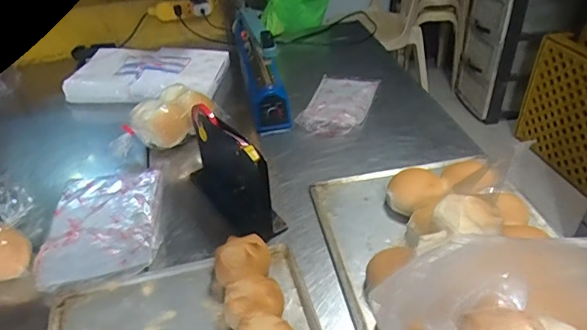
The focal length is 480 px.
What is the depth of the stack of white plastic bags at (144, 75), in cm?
110.0
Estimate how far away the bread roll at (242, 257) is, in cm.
65.8
